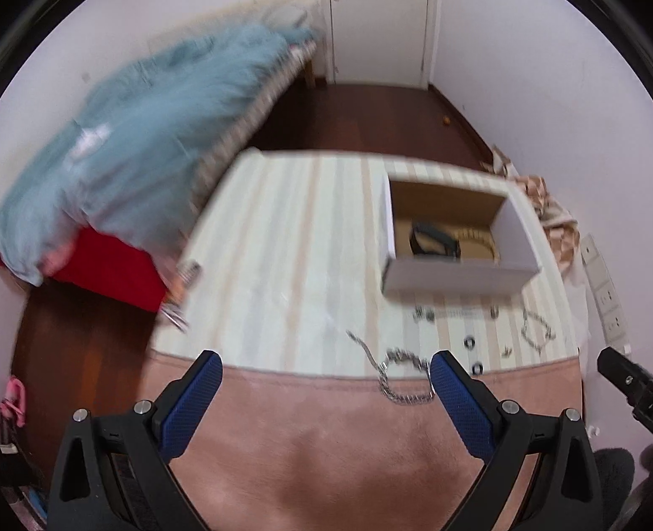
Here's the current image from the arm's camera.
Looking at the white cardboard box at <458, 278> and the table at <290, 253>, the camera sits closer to the white cardboard box.
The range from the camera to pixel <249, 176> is 16.3 inches.
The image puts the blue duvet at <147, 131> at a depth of 11.9 inches.
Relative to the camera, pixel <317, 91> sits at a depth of 70.3 inches.
